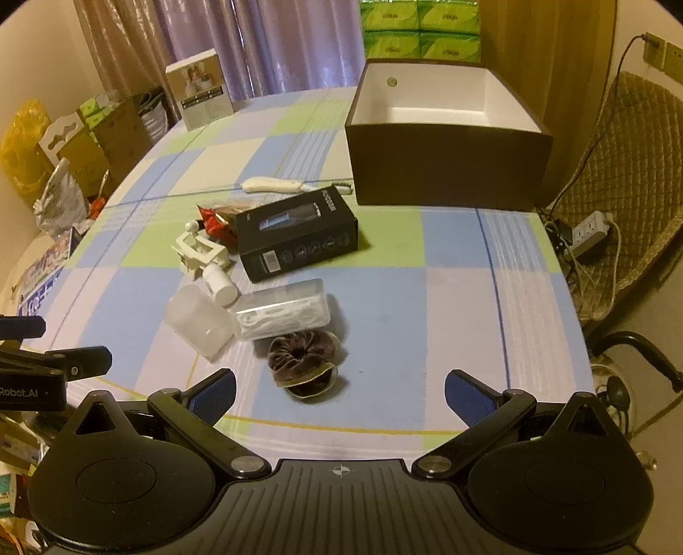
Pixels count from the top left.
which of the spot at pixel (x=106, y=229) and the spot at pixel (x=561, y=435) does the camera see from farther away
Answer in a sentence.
The spot at pixel (x=106, y=229) is further.
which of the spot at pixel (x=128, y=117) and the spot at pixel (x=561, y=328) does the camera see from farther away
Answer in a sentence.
The spot at pixel (x=128, y=117) is further.
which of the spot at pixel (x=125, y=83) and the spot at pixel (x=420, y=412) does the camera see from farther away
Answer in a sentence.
The spot at pixel (x=125, y=83) is further.
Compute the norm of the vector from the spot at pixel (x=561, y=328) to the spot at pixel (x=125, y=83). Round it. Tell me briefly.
Straight line: 92 in.
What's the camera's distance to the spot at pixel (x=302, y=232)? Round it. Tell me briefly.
Estimated at 13 in.
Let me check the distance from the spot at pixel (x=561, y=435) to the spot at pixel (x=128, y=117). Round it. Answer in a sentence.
That's roughly 68 in.
